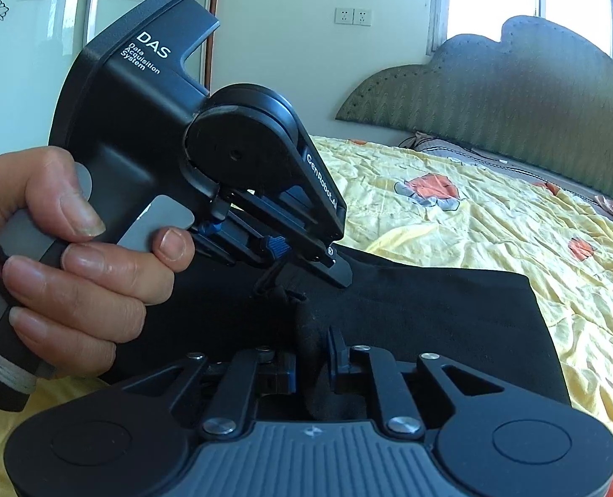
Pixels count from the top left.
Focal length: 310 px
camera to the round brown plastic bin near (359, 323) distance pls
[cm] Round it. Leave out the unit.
Not in this picture
I'm trying to figure out if pixel (191, 451) or pixel (445, 44) is closer to the camera. Which?
pixel (191, 451)
does the camera sit more than 40 centimeters from pixel (570, 291)
No
Give me the range from the camera to the green padded headboard near (505, 88). [cm] Round it. Leave out the unit.
109
